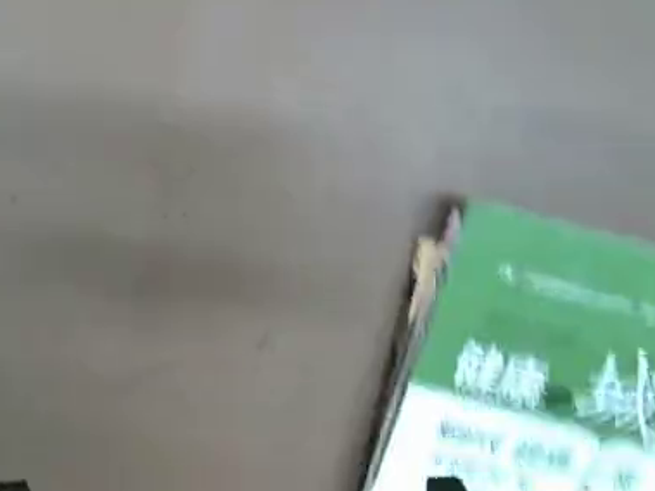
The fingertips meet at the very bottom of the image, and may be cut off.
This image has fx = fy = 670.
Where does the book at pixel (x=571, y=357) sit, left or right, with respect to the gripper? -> right
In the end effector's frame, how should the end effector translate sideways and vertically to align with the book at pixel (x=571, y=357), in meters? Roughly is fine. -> right 0.18 / down 0.03
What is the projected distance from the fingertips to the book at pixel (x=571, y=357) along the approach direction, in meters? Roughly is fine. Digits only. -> 0.22
